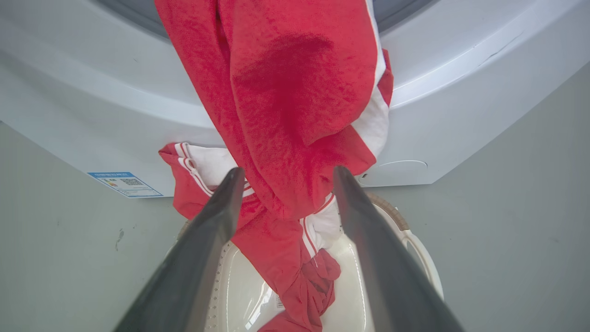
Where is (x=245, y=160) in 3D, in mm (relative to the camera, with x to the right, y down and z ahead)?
(-48, 1, 229)

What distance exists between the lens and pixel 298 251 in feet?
1.146

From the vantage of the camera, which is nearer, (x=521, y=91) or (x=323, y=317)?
(x=521, y=91)

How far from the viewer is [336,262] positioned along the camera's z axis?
0.390 meters

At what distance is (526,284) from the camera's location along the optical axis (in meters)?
0.375

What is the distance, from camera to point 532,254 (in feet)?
1.310

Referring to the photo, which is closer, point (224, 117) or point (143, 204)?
point (224, 117)

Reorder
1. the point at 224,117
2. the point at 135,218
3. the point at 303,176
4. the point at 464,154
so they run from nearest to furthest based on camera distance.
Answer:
the point at 224,117 < the point at 303,176 < the point at 464,154 < the point at 135,218

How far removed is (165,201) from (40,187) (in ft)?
0.907

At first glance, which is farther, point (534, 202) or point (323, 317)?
point (534, 202)

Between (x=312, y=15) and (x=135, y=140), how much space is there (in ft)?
0.795

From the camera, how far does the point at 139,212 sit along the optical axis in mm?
436

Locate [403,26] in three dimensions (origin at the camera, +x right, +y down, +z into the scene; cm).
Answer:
(8.9, -10.8, 18.1)

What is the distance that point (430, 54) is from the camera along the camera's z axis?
20.2cm

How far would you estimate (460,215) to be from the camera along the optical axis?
443 mm

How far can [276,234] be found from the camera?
32.1 cm

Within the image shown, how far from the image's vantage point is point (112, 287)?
0.379 m

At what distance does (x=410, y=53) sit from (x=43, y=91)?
0.333 meters

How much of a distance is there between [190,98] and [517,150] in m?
0.701

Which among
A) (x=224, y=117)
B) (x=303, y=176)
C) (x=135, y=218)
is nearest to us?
(x=224, y=117)

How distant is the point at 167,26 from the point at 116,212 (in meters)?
0.424

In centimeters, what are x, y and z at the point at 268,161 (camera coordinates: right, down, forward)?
(-2.5, 0.2, 22.9)

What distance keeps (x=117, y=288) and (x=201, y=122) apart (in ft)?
1.177
